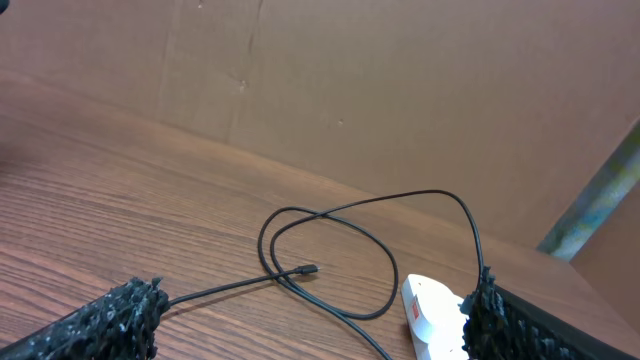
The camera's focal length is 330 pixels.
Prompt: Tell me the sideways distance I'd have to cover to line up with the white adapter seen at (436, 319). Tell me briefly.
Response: Maybe 4.4 inches right.

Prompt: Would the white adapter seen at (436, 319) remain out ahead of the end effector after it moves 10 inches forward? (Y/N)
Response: N

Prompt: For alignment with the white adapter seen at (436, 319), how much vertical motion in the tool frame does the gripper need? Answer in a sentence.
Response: Nudge it 7.1 inches down.

